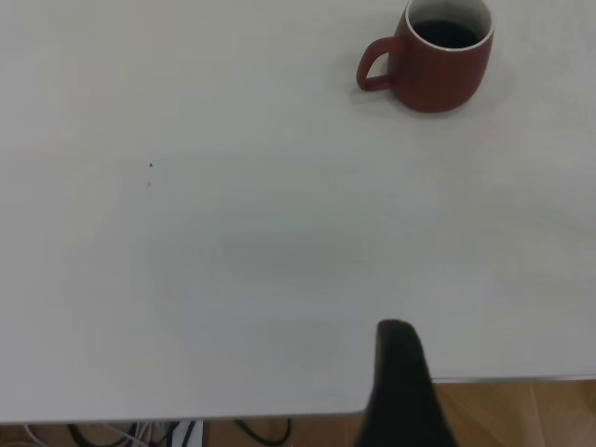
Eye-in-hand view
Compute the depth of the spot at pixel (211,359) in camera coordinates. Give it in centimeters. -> 47.6 cm.
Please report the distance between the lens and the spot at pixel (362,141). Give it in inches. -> 22.3 in.
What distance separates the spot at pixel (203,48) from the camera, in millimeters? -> 617 mm.
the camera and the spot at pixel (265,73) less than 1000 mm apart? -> Yes.
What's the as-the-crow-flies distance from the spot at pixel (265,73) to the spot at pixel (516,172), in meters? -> 0.272 m.
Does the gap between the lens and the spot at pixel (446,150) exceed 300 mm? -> Yes.
